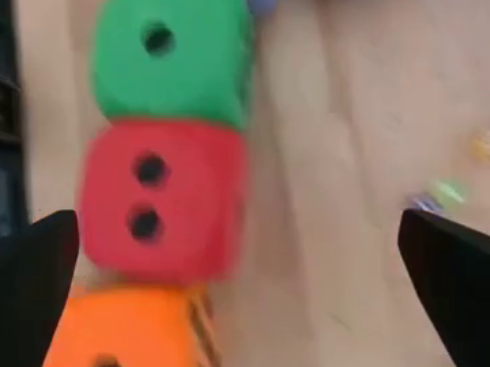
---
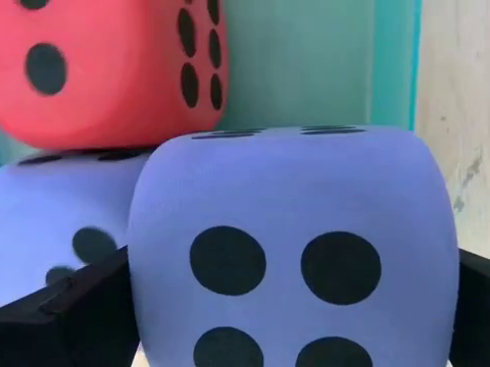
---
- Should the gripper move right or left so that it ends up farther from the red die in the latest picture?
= right
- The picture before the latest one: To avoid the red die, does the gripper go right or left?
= right
